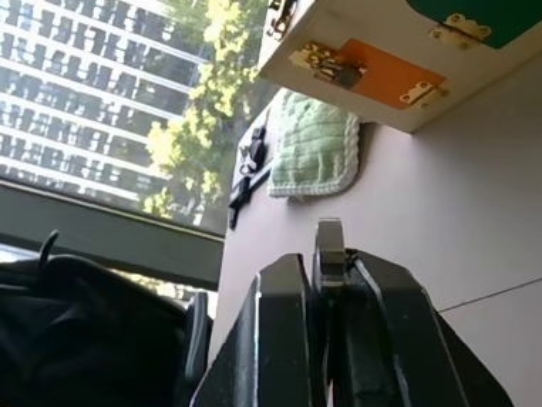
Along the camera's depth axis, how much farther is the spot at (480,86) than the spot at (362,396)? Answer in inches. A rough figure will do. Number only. 11
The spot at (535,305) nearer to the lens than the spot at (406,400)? no
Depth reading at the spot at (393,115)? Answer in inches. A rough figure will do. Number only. 16
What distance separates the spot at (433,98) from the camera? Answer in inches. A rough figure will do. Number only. 14
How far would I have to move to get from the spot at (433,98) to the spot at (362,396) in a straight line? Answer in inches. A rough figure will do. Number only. 13
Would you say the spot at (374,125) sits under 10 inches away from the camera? no
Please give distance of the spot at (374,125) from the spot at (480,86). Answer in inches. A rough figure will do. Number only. 6
